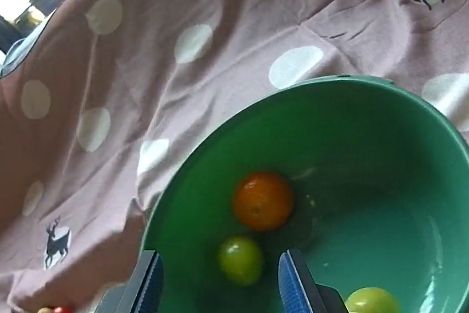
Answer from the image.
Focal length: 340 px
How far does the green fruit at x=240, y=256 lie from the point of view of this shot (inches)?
9.2 in.
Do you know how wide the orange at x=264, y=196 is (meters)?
0.045 m.
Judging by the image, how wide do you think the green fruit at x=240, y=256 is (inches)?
1.3 in.
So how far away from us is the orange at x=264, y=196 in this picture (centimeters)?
24.0 cm.
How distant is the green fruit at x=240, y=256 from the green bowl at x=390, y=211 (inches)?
4.3 in.
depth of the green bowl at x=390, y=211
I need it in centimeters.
21.3 cm.
